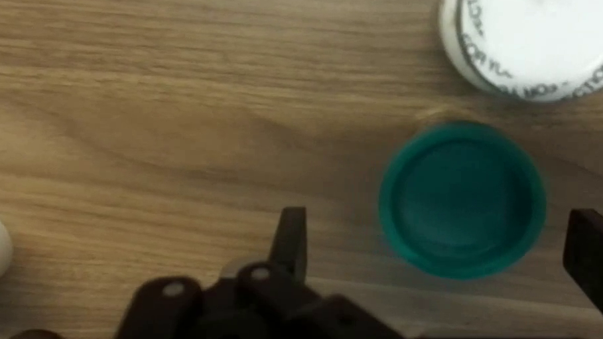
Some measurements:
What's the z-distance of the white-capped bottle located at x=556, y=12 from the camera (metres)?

approximately 0.10 m

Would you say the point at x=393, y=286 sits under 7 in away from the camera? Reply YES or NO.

NO

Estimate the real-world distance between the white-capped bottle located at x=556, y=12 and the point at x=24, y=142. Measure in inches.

approximately 9 in

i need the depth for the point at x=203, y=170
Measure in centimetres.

approximately 22 cm

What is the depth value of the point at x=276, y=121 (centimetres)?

approximately 21 cm

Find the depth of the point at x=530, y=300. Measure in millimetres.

approximately 207 mm

